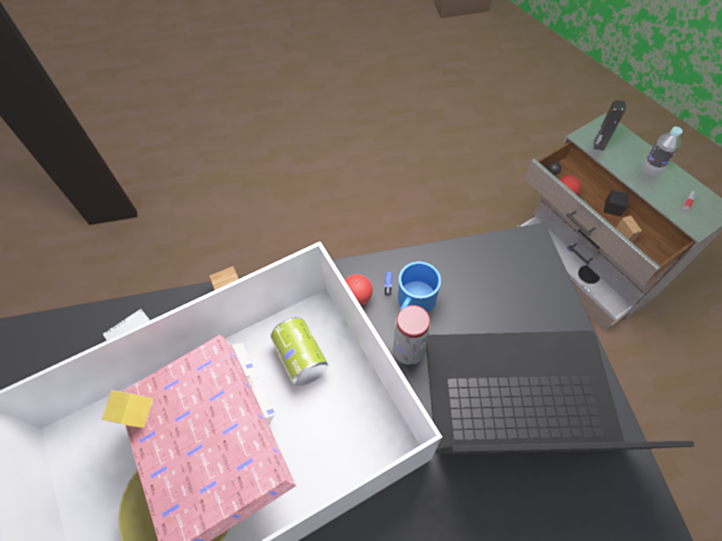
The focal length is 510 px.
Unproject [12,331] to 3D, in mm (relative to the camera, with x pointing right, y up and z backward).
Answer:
(-714, -125, -1050)

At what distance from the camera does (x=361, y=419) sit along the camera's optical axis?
3.074ft

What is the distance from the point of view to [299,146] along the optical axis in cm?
258.1

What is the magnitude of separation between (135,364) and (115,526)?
0.268 metres

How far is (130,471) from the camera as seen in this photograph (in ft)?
2.956

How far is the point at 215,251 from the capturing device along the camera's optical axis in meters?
2.269

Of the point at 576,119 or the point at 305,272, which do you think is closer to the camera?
the point at 305,272

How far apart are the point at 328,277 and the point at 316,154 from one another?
1668 mm

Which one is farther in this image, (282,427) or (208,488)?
(282,427)

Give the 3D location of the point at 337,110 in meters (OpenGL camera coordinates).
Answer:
(-0.126, 0.847, -2.708)

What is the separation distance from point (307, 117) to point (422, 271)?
187.3cm

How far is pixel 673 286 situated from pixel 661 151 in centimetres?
72.6

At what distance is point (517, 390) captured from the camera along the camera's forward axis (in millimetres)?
947

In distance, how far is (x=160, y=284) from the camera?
7.180 feet

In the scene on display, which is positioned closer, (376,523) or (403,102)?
(376,523)

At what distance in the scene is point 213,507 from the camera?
742 millimetres

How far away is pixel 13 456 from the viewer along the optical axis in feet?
2.673
